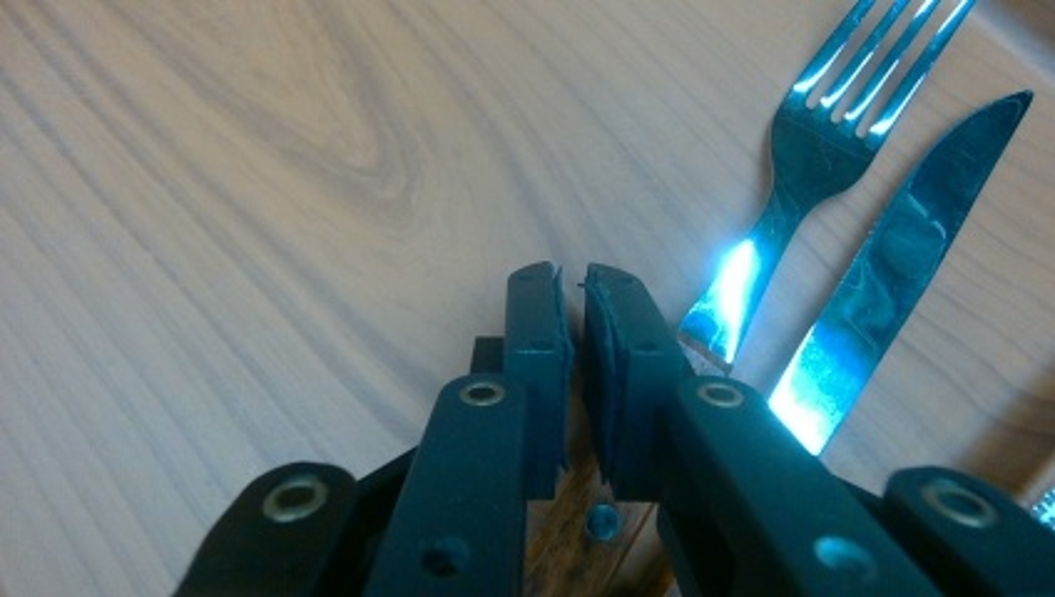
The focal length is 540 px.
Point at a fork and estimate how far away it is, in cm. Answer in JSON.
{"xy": [824, 145], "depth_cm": 12.1}
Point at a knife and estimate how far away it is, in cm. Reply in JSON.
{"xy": [906, 245], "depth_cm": 11.3}
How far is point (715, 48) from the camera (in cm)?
12.7
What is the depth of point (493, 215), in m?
0.12
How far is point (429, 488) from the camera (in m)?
0.06
